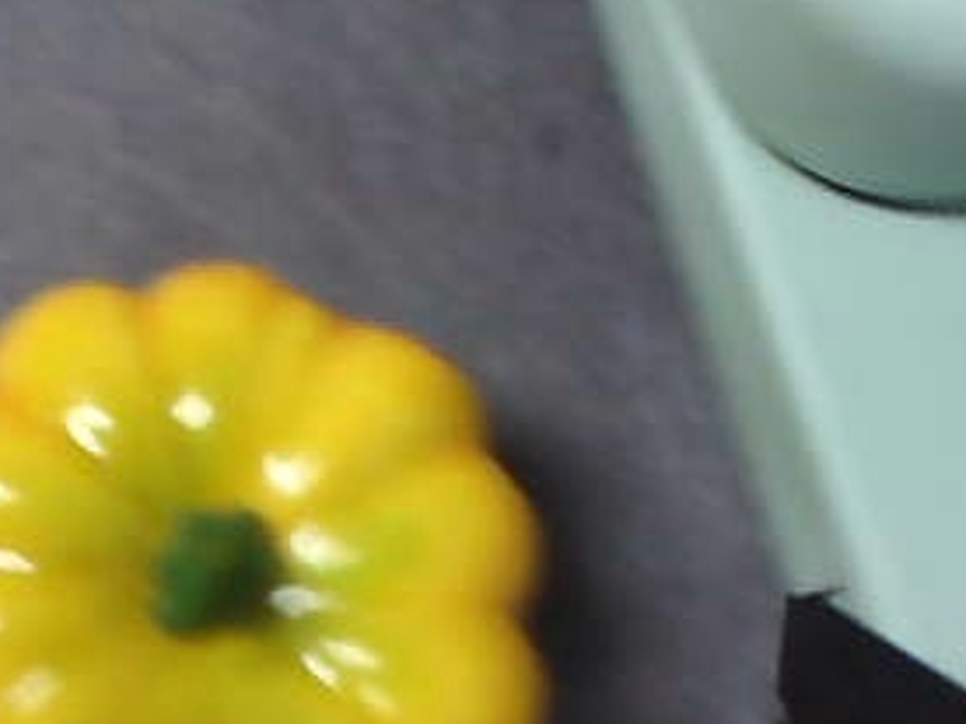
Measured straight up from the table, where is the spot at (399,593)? Its height is 4.5 cm.
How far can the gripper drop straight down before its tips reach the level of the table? The drop is 9.5 cm.
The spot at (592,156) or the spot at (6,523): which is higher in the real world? It's the spot at (6,523).
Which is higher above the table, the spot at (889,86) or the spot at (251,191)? It's the spot at (889,86).
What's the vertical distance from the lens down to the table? The camera is at 22.1 cm.
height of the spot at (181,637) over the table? It's 4.6 cm up.
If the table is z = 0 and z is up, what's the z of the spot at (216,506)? It's 4.5 cm up.
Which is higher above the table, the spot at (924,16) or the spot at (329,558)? The spot at (924,16) is higher.
